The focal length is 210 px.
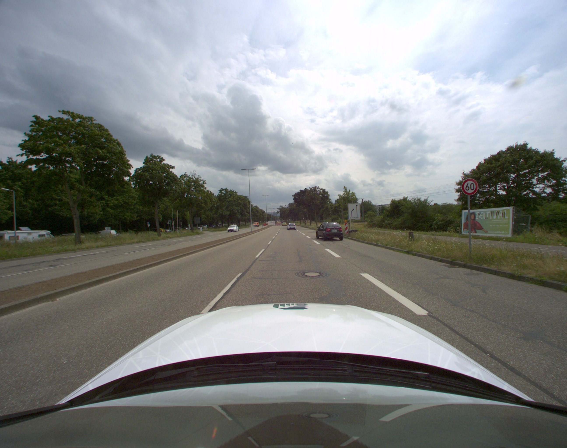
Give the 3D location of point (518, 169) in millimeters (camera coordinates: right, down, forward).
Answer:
(28780, -6570, 26393)

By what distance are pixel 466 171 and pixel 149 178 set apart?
45.5 metres

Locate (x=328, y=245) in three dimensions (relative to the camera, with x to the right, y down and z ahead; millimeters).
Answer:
(2789, 1525, 14269)

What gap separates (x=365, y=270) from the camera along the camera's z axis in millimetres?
6905

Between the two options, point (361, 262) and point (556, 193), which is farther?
point (556, 193)

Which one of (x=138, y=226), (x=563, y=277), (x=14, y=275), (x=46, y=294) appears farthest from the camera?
(x=138, y=226)

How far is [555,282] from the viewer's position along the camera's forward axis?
493 centimetres

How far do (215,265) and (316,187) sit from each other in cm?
4202

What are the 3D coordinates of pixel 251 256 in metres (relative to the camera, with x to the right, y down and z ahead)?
(-1.72, 1.58, 10.11)

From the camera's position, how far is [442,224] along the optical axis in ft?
109

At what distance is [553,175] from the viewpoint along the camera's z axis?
24.5 meters

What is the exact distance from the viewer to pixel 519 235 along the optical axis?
12.9 metres

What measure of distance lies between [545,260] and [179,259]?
1282 centimetres

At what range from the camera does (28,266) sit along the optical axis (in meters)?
10.2

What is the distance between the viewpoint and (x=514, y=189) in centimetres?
2575

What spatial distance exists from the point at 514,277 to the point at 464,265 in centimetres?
149

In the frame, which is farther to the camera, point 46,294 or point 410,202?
point 410,202

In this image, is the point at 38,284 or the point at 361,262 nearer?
the point at 38,284

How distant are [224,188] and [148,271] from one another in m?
74.5

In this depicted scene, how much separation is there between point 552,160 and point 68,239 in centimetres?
5607

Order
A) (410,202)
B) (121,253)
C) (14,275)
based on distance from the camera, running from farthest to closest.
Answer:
(410,202), (121,253), (14,275)

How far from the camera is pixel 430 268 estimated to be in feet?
23.1

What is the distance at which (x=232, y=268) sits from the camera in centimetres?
743
